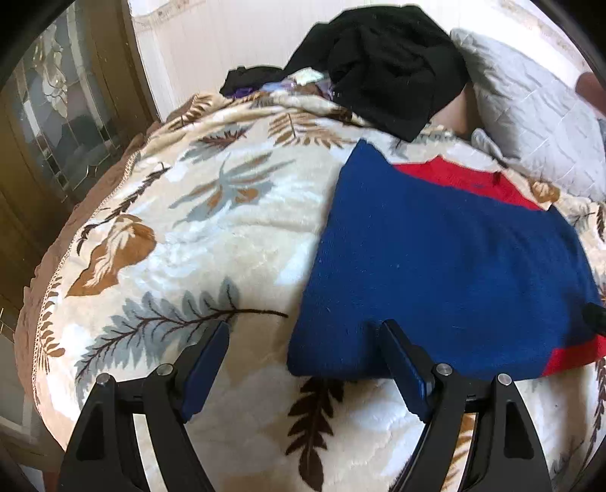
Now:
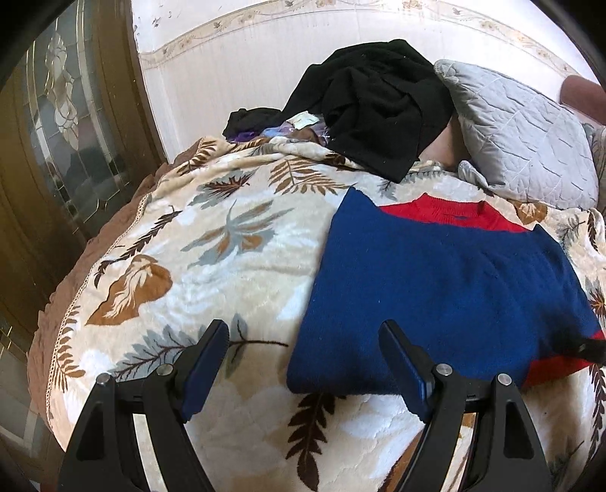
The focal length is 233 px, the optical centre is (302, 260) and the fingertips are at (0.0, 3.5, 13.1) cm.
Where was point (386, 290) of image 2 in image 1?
[401, 255]
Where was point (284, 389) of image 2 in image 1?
[283, 371]
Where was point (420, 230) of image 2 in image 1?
[436, 194]
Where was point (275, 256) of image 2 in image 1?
[274, 210]
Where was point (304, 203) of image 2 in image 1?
[307, 155]
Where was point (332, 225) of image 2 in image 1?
[340, 180]
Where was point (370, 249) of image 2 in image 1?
[384, 206]
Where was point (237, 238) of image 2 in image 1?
[231, 192]
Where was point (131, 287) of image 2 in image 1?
[112, 251]
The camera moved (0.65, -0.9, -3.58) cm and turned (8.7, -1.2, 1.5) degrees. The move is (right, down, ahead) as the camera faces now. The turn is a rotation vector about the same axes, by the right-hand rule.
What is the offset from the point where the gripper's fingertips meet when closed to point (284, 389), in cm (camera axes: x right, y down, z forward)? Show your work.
Same point in image 1: (283, 371)
Lens distortion: too large to triangulate
Estimated depth ≈ 16.3 cm
Right of the camera ≈ -1.4 cm
Down from the camera ≈ 10.2 cm
Offset = (right, down, depth) - fingertips = (-1.4, 10.2, 16.3) - (0.0, 3.5, 13.1) = (-1.4, 6.7, 3.2) cm
Between the fingers? no
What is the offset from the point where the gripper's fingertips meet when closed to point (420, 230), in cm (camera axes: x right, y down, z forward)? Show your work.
Same point in image 1: (436, 194)
Lens distortion: too large to triangulate
Estimated depth ≈ 26.3 cm
Right of the camera ≈ 14.8 cm
Down from the camera ≈ -3.8 cm
Offset = (right, down, depth) - fingertips = (14.8, -3.8, 26.3) - (0.0, 3.5, 13.1) = (14.8, -7.3, 13.2) cm
Between the fingers? no
